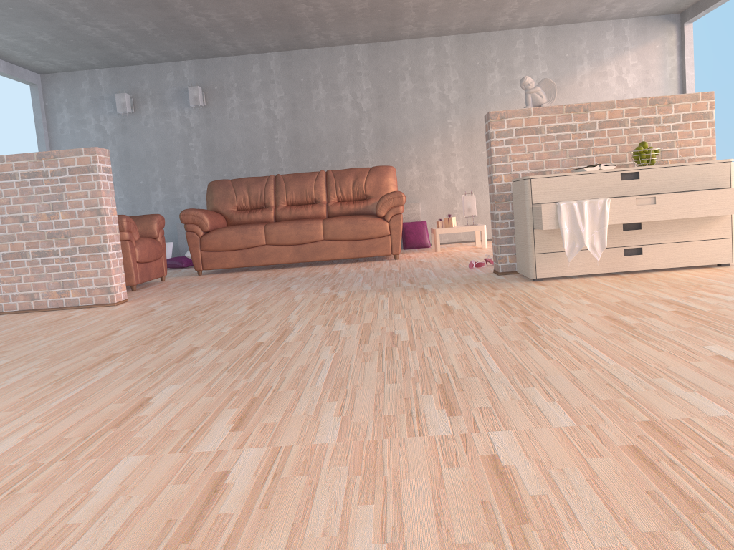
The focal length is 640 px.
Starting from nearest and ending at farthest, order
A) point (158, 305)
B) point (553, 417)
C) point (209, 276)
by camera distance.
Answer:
1. point (553, 417)
2. point (158, 305)
3. point (209, 276)

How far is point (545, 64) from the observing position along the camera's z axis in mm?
7529

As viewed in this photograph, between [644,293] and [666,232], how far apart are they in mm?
870

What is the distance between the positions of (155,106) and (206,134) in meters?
0.71

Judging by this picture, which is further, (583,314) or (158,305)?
(158,305)

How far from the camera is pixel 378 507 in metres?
1.07

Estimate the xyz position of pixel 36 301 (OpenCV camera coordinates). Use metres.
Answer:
(-2.23, 0.18, 4.29)

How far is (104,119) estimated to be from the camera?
25.5 ft

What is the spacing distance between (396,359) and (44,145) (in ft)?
23.6

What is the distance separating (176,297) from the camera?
4.45 m

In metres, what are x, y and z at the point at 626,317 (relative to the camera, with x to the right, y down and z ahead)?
(1.00, 0.16, 2.46)

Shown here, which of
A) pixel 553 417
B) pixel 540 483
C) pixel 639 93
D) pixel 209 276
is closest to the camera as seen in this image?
pixel 540 483

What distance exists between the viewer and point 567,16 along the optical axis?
281 inches

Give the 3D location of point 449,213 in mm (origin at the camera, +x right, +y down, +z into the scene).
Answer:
(1001, -756, 7754)

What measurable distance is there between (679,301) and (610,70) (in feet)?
18.5

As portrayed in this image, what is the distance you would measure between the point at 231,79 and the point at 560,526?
751 cm

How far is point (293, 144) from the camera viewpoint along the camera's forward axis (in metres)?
7.73

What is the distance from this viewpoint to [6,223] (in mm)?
4236

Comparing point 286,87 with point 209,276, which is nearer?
point 209,276

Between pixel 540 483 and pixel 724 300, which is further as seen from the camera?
pixel 724 300

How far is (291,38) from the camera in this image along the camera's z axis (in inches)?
279

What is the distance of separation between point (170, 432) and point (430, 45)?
688cm

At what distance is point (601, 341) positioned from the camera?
2.11 metres
